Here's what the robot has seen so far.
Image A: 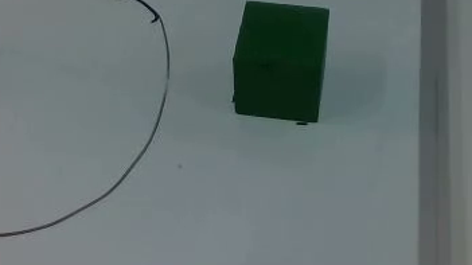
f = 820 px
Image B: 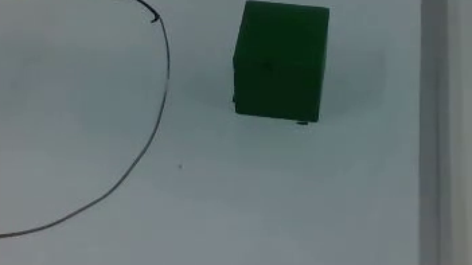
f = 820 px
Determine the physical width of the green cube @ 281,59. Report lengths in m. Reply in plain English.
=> Best guess: 0.050 m.
